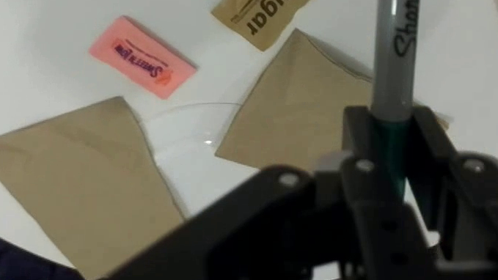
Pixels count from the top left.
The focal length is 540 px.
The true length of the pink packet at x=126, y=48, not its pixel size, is 6.1 cm.
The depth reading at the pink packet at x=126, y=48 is 35.1 cm.
